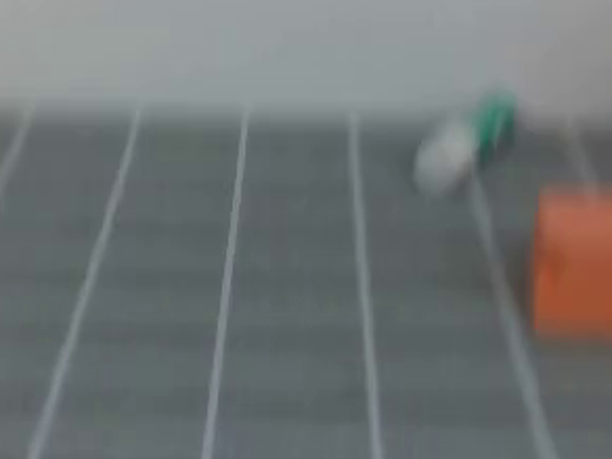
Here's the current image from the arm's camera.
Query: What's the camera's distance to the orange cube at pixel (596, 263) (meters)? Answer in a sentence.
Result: The estimated depth of the orange cube at pixel (596, 263) from the camera is 0.429 m.
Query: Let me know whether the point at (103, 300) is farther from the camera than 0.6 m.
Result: no
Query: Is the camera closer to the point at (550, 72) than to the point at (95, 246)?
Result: no
